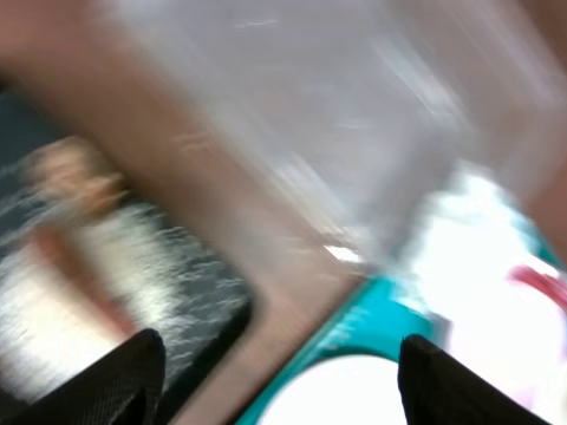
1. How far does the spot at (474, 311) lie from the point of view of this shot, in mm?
Estimated at 341mm.
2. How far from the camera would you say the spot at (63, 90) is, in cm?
Maybe 29.2cm.
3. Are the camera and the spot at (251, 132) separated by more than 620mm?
Nope
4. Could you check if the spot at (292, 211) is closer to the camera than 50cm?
Yep
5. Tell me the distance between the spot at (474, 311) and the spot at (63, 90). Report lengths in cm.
Roughly 38.8cm in a straight line.
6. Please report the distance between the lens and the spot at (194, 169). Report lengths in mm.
Maybe 318mm.
